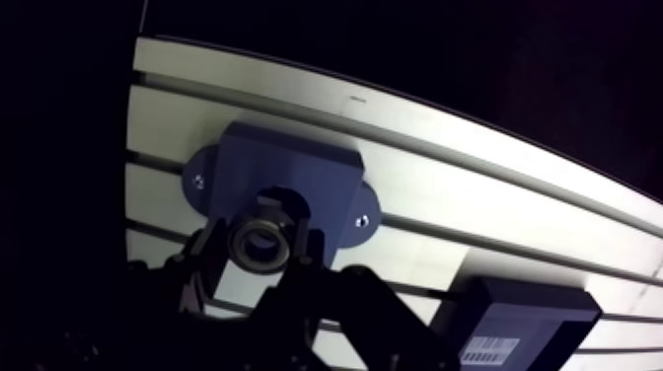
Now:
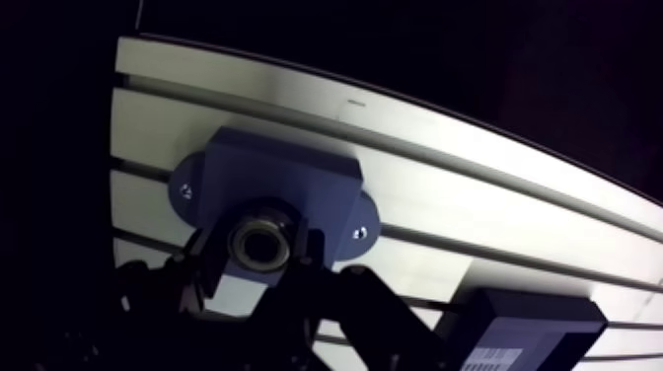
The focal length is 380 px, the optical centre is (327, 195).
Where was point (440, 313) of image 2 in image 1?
[438, 301]
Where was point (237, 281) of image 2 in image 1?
[242, 273]
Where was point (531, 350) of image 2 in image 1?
[528, 340]
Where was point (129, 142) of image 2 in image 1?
[145, 136]
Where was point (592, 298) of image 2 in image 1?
[587, 288]
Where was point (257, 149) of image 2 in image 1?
[266, 141]
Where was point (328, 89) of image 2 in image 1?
[332, 86]
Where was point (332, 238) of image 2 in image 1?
[335, 228]
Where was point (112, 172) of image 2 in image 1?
[128, 164]
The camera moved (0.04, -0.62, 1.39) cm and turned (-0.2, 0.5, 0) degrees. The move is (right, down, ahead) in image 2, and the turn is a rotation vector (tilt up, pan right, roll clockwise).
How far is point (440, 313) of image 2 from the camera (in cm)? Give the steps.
In image 1: (438, 301)
Lens distortion: too large to triangulate
Depth ≈ 25.1 cm
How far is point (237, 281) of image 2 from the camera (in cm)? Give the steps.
In image 1: (242, 273)
Lens distortion: small
Without the rotation = (242, 273) rotated by (0.2, -0.5, 0) degrees = (239, 272)
Shift in y = 272 - 281 = -9 px, too small to triangulate
Depth ≈ 23.5 cm
